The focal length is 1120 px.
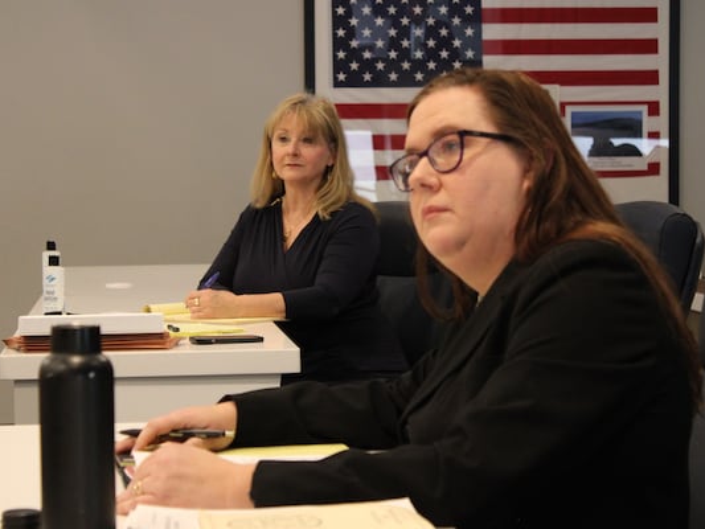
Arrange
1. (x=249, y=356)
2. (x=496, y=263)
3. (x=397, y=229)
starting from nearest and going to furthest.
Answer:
(x=496, y=263) → (x=249, y=356) → (x=397, y=229)

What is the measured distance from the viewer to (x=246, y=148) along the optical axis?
527cm

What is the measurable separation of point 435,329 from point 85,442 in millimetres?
2428

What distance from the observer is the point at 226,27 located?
5.22 metres

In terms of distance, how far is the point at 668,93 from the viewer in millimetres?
5517

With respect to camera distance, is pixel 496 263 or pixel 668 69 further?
pixel 668 69

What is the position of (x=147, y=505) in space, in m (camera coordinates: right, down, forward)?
(-0.23, 0.27, 1.24)

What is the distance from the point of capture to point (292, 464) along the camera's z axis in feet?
4.28

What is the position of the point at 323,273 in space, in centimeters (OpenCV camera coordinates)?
(-9, 3, 335)

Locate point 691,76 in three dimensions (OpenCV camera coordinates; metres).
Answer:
(1.68, -0.93, 5.54)

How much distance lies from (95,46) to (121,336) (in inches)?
115

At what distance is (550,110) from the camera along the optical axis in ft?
5.03

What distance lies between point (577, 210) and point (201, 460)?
60cm

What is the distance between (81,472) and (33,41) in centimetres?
445

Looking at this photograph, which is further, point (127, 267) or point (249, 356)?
point (127, 267)

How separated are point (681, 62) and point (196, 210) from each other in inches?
98.2

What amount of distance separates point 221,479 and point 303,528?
0.21m

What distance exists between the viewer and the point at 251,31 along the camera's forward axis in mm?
5239

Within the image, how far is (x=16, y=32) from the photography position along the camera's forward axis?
5104 millimetres

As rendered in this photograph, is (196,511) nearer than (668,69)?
Yes

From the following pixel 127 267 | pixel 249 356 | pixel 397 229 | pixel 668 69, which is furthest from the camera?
pixel 668 69

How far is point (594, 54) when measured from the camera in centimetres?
549

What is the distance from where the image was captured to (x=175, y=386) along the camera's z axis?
253cm
